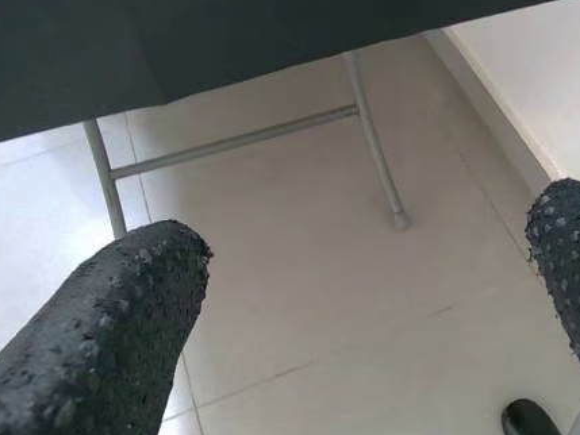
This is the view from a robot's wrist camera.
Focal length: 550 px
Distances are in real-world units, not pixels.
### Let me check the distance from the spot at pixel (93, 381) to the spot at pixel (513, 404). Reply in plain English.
The spot at pixel (93, 381) and the spot at pixel (513, 404) sit about 851mm from each other.

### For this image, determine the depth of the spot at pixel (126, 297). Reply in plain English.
Relative to the camera, the spot at pixel (126, 297) sits at a depth of 75mm.

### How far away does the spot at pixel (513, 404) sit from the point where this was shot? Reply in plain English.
Relative to the camera, the spot at pixel (513, 404) sits at a depth of 794mm.

